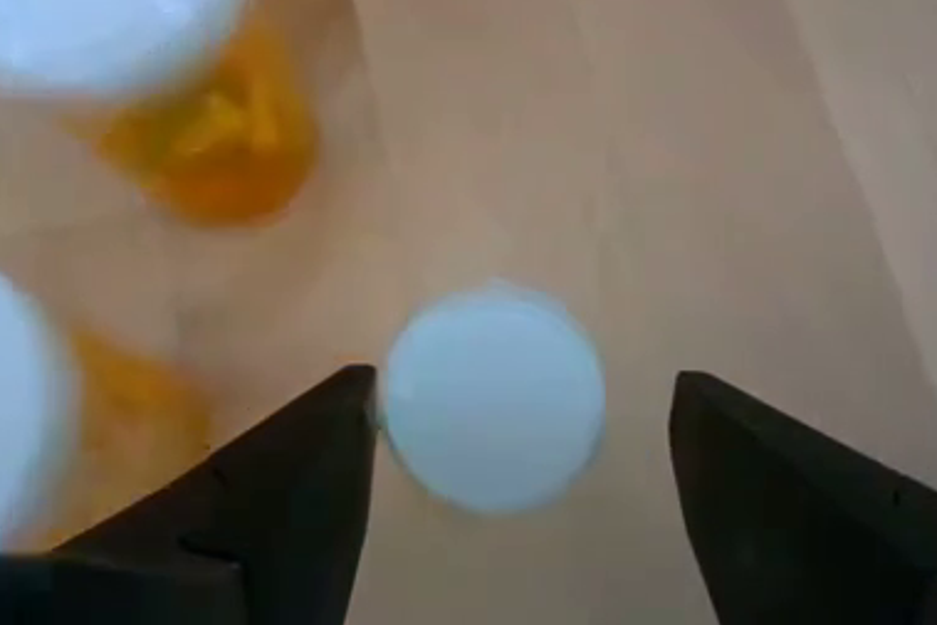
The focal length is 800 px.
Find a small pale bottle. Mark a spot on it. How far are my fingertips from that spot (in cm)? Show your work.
Where the fingertips would meet: at (529, 409), depth: about 11.0 cm
Small pale bottle: at (498, 398), depth: about 9.2 cm
Ahead = object depth - fingertip depth = 9.2 - 11.0 = -1.8 cm
Right of the fingertips: about -0.5 cm
Down from the fingertips: about -0.4 cm
Straight-line distance = sqrt(ahead^2 + right^2 + down^2) = sqrt((-1.8)^2 + (-0.5)^2 + (-0.4)^2) = 1.9 cm
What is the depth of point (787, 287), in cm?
15.8
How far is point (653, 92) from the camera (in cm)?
17.3
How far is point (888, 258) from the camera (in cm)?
15.9
